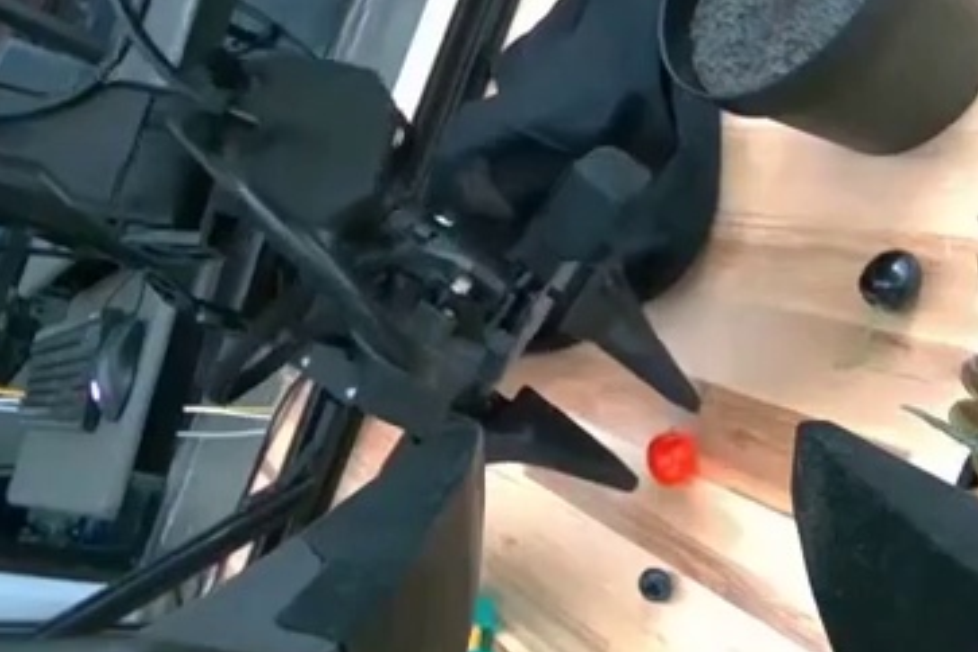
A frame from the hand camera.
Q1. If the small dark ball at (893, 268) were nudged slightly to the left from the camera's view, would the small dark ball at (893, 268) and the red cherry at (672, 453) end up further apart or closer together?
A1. closer together

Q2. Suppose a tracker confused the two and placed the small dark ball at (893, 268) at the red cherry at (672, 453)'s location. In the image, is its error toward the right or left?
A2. left

